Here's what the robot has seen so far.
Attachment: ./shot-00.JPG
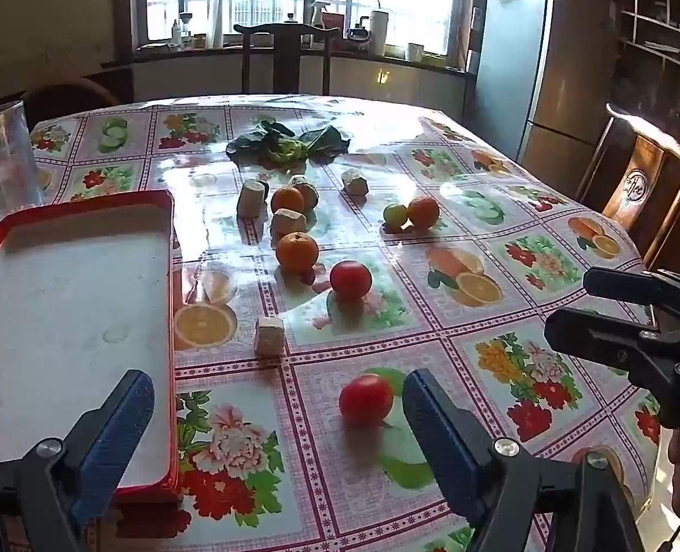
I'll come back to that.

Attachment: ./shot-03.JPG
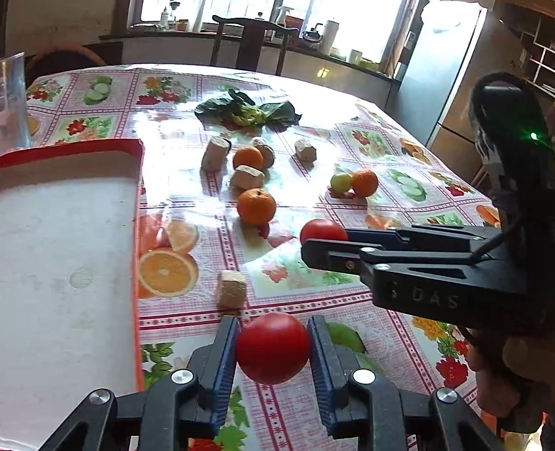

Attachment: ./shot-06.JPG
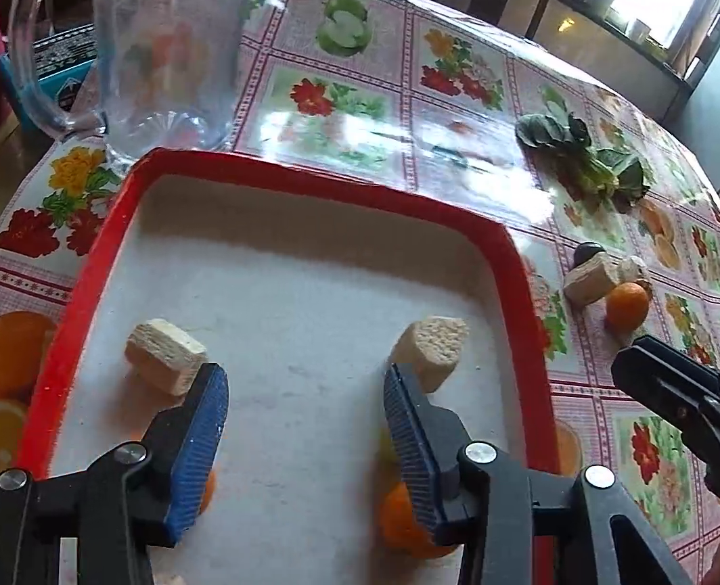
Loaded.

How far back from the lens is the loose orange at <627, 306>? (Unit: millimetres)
247

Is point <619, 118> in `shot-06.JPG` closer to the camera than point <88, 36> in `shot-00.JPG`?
yes

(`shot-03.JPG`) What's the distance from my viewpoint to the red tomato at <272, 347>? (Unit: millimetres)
96

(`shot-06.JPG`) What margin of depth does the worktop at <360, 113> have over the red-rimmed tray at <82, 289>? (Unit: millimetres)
163

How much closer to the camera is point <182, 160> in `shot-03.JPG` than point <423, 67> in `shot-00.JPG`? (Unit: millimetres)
1311

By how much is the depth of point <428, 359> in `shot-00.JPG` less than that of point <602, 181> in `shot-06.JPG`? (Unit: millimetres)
83

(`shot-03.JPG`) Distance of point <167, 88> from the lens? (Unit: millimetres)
435

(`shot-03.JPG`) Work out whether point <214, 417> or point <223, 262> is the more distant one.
point <223, 262>

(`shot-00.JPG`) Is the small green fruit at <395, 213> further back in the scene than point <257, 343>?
yes

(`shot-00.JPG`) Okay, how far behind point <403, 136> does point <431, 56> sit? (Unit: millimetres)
1044

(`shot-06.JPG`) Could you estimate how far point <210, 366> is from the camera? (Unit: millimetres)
112

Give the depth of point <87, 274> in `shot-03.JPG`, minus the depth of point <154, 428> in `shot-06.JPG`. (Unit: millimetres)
86

